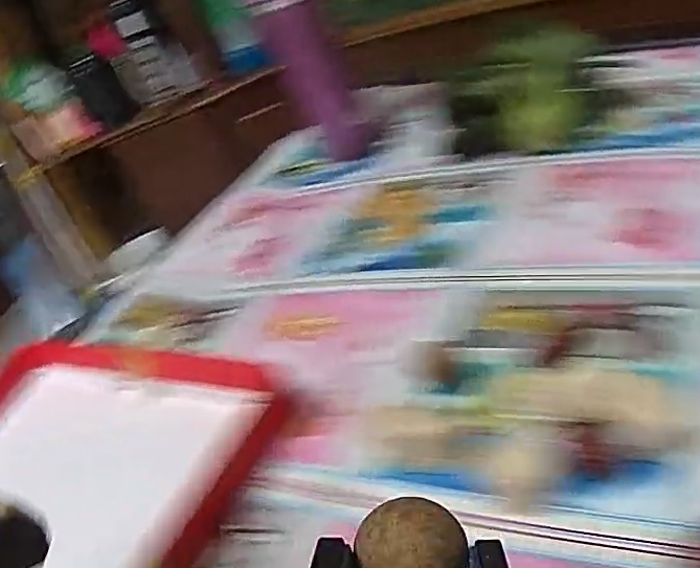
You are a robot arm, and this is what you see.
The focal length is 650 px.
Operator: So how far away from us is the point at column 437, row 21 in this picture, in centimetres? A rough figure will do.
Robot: About 131 centimetres.
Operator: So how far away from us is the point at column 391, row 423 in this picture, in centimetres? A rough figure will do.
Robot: About 28 centimetres.
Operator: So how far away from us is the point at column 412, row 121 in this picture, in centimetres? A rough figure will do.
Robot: About 63 centimetres.
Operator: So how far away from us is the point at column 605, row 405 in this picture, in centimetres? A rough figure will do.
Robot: About 24 centimetres.
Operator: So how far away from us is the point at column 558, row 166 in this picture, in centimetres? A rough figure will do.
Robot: About 43 centimetres.
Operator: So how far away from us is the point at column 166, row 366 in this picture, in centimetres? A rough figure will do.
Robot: About 35 centimetres.
